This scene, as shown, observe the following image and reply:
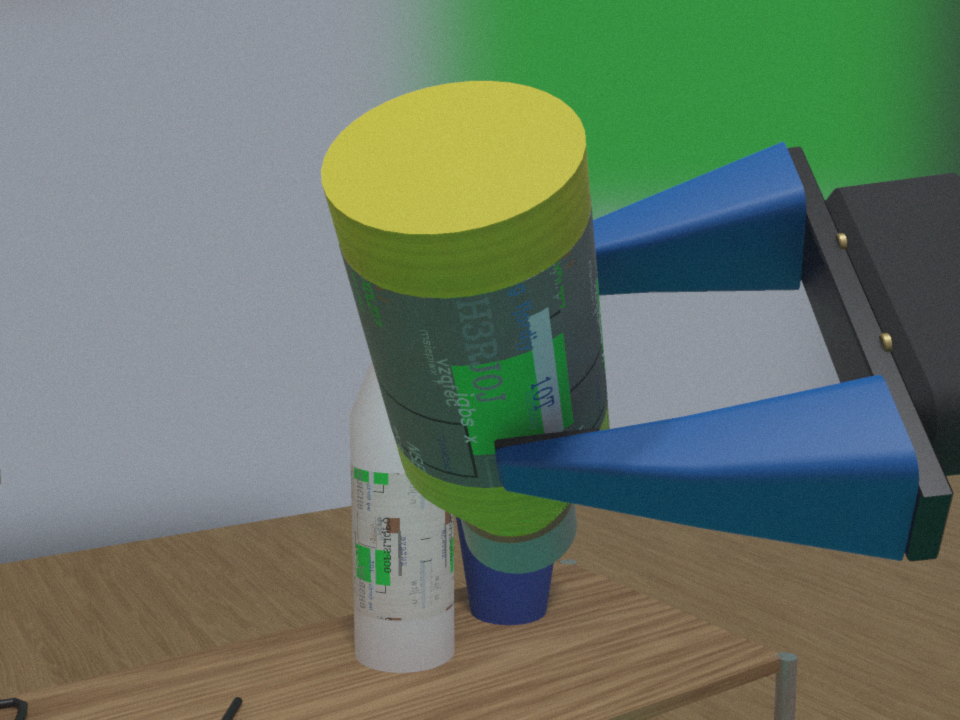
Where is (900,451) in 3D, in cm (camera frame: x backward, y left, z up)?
(-20.2, -7.7, -1.7)

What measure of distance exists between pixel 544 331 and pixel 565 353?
10 millimetres

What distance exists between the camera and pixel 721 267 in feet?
0.893

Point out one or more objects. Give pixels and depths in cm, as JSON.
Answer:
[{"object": "bottle", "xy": [475, 294], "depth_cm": 20.5}]

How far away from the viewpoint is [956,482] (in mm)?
4887

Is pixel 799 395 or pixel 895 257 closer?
pixel 799 395

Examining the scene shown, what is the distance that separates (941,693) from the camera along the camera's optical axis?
284.7cm

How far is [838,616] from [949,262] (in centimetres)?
337.0

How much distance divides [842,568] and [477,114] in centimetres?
385.0

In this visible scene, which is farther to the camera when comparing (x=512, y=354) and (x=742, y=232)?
(x=742, y=232)

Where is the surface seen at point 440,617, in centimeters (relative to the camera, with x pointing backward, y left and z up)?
(-82.0, 2.9, -19.0)

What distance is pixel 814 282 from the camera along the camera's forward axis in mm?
262

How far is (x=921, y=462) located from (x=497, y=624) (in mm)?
725

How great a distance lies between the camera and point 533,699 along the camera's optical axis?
0.769m

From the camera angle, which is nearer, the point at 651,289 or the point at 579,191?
the point at 579,191

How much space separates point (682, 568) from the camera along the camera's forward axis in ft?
12.456

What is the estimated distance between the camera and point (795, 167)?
0.908 ft

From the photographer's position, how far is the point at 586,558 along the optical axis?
3.905 meters
